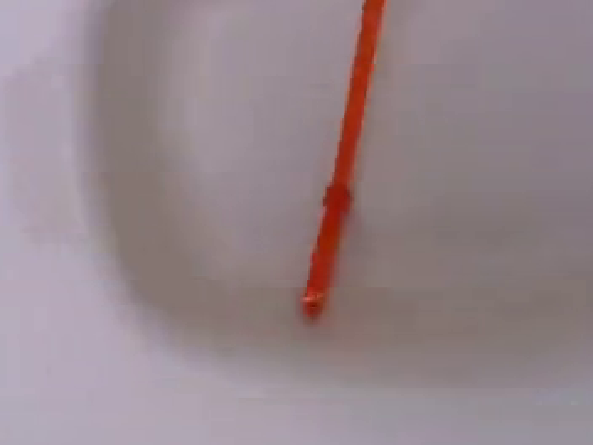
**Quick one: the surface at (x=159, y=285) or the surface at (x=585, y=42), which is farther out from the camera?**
the surface at (x=159, y=285)

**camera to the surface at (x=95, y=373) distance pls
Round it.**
about 10 inches

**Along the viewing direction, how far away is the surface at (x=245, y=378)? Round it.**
about 10 inches

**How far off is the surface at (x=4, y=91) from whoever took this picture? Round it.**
about 10 inches

